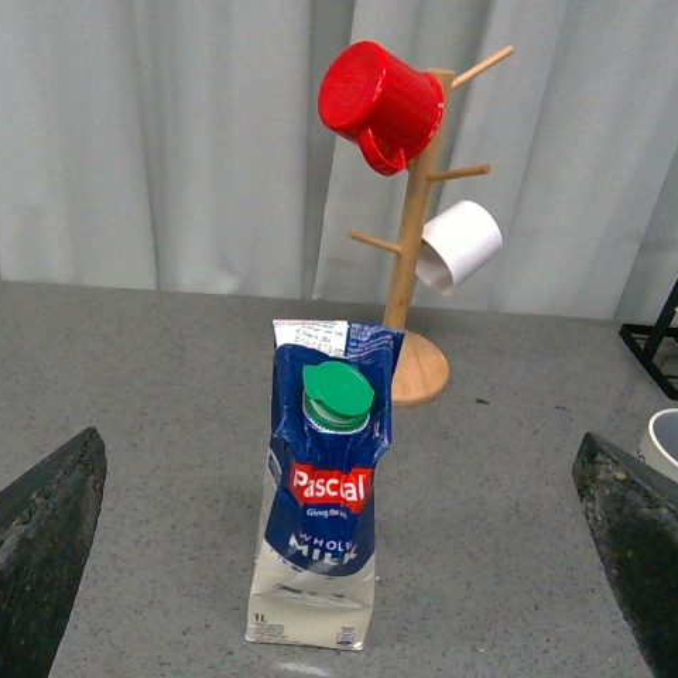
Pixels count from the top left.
I need the approach-axis distance from the fingertips to the red cup seen at (383, 105). Answer: 34.6 centimetres from the fingertips.
Determine whether the gripper is lined up with the red cup seen at (383, 105) to a tolerance of 2.6 centimetres. Answer: nope
